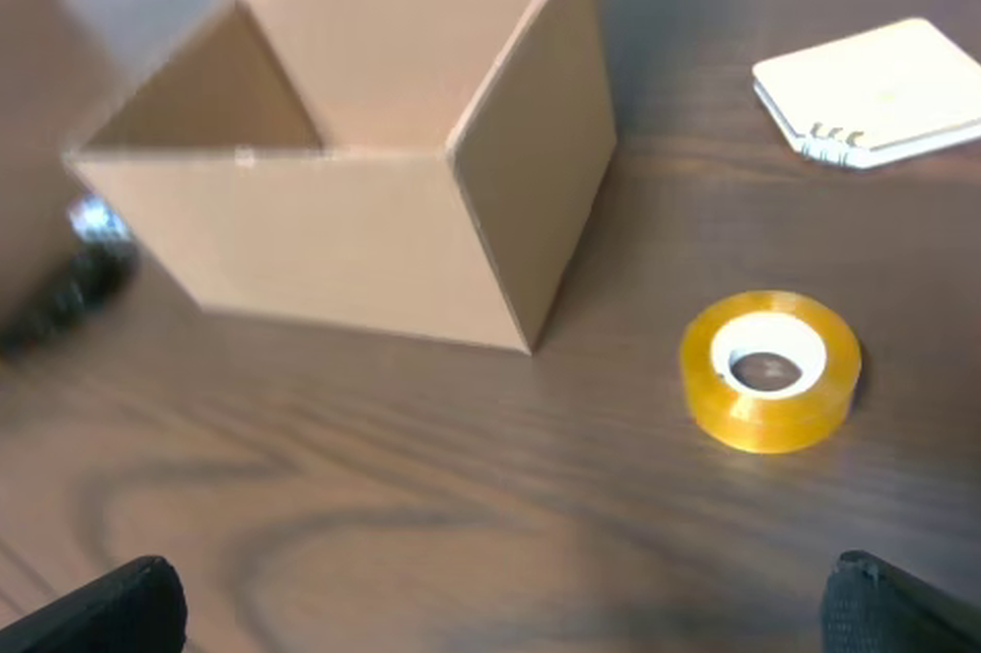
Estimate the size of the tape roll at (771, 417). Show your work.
Physical size ≈ 5.3 cm
Edges: (683, 371), (858, 371)
Size in pixels = 858 − 683 = 175 px
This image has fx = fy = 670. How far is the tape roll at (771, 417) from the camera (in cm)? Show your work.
Depth = focal length × physical size ÷ size in pixels = 670 × 5.3 ÷ 175 = 20.3 cm
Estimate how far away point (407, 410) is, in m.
0.274
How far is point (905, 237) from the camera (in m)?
0.252
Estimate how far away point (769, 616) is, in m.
0.191
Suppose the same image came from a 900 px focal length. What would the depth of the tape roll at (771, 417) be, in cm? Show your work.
Depth = focal length × physical size ÷ size in pixels = 900 × 5.3 ÷ 175 = 27.3 cm
